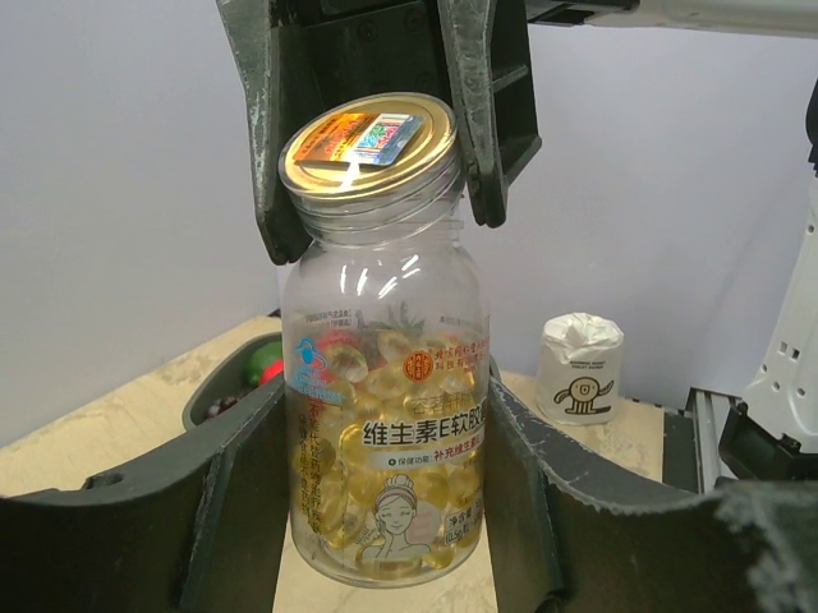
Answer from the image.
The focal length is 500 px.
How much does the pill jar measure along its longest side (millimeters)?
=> Around 111 mm.
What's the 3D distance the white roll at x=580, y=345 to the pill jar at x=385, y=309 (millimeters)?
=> Around 537 mm.
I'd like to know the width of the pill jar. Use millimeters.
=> Around 46 mm.
